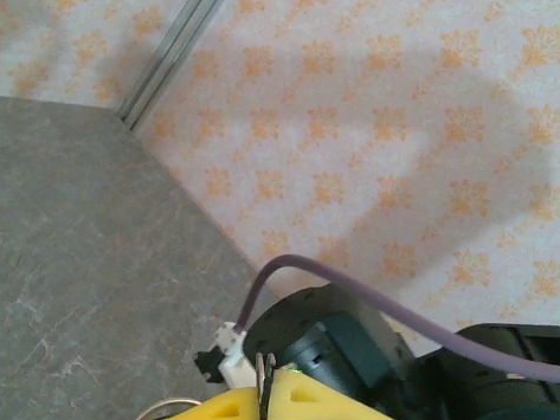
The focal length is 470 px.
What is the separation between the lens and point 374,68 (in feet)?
2.120

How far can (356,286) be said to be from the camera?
0.246 metres

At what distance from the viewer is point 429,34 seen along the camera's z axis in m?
0.615

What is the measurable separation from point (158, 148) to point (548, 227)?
1.968 feet

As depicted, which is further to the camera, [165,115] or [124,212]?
[165,115]

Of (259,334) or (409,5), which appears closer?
(259,334)

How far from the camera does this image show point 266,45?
70.5 cm

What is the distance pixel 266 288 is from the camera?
0.688 metres

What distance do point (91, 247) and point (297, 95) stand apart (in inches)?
14.53

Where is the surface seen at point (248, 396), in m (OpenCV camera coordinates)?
(-0.006, 0.033, 0.081)

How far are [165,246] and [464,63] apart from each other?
44.4cm

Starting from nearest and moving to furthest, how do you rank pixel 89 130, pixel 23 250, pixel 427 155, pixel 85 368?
pixel 85 368 → pixel 23 250 → pixel 427 155 → pixel 89 130

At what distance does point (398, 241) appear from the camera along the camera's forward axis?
0.656 meters

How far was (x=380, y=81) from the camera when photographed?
2.116ft

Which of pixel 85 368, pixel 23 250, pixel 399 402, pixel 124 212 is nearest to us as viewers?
pixel 399 402

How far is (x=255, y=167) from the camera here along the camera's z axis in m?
0.734

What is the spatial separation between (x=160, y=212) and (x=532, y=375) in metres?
0.521

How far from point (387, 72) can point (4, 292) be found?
526 mm

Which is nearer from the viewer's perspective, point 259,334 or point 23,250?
point 259,334

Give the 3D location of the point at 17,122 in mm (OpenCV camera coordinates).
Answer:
(-330, -110, 571)

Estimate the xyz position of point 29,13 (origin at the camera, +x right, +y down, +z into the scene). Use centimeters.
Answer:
(-29.7, -23.2, 54.1)

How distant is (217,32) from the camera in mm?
735

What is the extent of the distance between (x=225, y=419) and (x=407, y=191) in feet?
1.978
